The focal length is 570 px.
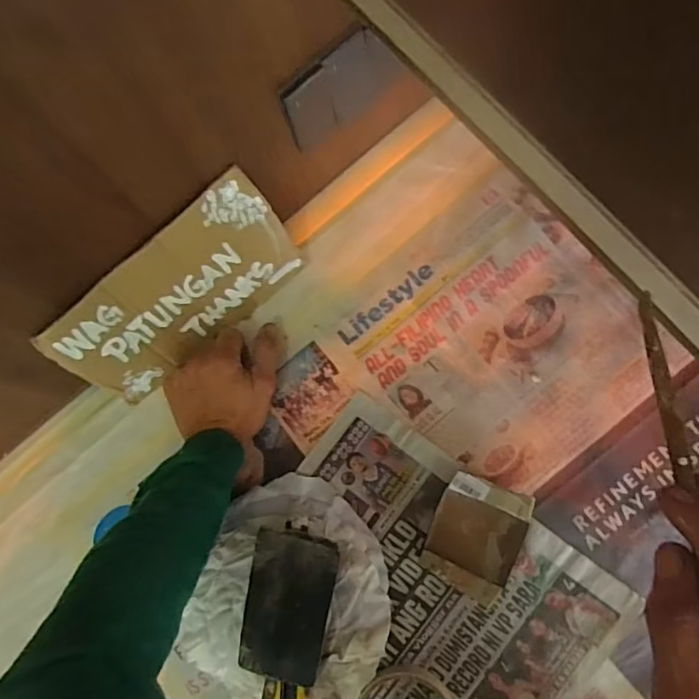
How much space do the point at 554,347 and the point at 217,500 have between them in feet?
1.078

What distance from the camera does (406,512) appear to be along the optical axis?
50.7 centimetres

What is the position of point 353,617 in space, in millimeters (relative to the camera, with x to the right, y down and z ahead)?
(5, 235, 468)

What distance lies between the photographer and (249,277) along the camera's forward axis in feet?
1.814

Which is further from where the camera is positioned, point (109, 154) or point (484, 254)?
point (484, 254)

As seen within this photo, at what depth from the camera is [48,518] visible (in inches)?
21.95

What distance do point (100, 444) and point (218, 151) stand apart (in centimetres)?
30.5

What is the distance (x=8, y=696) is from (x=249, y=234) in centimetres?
38.6

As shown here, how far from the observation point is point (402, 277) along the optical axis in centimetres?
56.3

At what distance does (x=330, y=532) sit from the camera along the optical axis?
49.0 cm

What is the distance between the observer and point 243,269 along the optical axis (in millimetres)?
546

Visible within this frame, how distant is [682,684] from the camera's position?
0.199 meters

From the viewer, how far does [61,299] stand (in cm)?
53.0

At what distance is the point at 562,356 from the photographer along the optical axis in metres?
0.516

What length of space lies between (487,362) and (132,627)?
362mm

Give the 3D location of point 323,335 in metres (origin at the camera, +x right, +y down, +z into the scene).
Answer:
(-0.023, -0.010, 0.559)

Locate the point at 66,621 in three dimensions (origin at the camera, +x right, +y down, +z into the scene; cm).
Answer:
(-16.2, 15.7, 31.3)

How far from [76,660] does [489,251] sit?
0.463 meters

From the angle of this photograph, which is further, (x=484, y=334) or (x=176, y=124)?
(x=484, y=334)

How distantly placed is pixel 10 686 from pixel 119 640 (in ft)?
0.179

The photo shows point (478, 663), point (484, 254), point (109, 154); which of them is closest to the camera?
point (109, 154)

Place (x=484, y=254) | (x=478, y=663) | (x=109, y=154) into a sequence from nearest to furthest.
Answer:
1. (x=109, y=154)
2. (x=478, y=663)
3. (x=484, y=254)
